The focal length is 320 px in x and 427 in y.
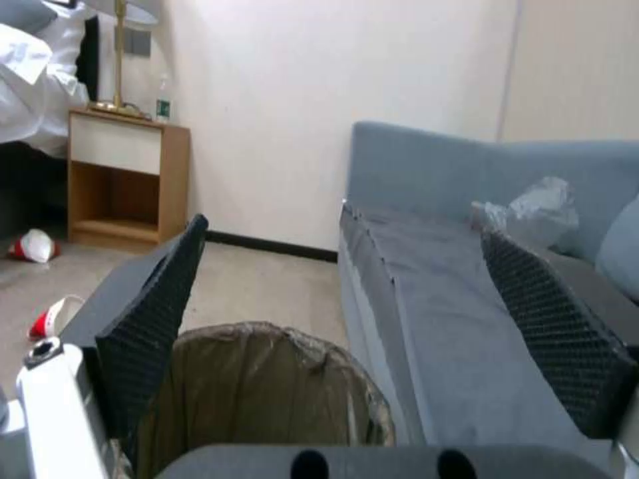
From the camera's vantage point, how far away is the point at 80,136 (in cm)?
122.6

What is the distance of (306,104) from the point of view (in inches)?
60.49

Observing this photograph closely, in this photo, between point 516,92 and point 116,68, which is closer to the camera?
point 116,68

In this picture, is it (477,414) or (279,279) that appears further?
(279,279)

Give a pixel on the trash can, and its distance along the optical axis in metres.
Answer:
(267,392), 0.400 metres

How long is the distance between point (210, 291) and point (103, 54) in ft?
3.354

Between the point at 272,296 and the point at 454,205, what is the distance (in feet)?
2.889

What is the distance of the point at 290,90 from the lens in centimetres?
152.2

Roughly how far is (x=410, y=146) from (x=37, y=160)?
147.9cm

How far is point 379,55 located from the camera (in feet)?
4.980

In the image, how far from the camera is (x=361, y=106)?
155.1 cm

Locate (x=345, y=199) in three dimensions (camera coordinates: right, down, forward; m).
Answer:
(0.117, -0.144, 1.513)

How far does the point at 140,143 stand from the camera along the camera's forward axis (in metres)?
1.244

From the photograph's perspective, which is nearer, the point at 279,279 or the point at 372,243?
the point at 372,243

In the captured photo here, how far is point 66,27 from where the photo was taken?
4.295 feet

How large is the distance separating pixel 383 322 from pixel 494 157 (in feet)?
3.776

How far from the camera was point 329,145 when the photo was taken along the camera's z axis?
157.7cm

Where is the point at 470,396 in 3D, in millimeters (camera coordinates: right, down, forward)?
(132, 103, 284)
